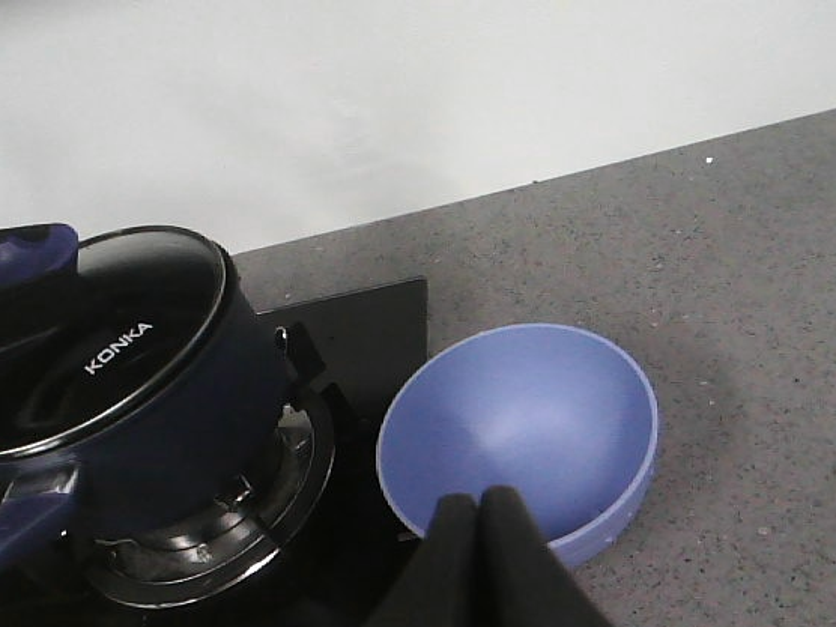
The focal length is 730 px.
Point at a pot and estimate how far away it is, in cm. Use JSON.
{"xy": [145, 379], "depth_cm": 35.7}
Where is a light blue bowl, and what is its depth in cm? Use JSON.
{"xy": [540, 409], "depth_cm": 46.8}
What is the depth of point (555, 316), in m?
0.545
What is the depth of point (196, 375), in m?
0.371
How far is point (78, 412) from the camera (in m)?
0.347
